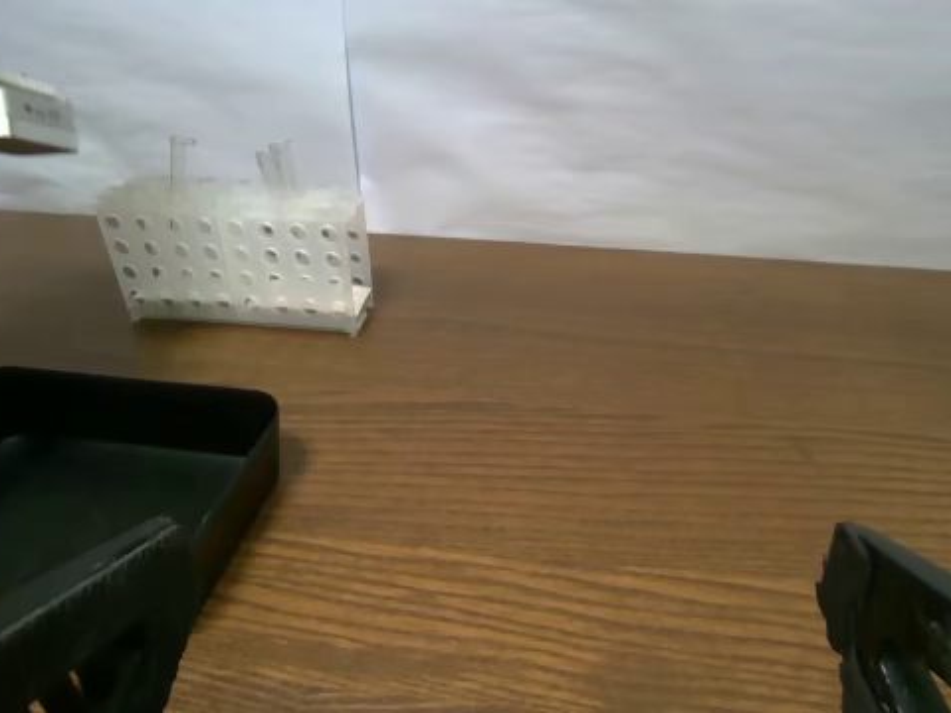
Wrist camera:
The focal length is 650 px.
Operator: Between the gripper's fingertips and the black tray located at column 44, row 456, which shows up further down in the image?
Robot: the gripper's fingertips
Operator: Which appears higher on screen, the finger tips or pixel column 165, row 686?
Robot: the finger tips
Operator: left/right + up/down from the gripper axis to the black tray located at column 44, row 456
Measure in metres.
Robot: left 0.261 m; down 0.142 m
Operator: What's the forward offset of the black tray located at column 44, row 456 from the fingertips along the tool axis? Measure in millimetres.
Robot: about 213 mm
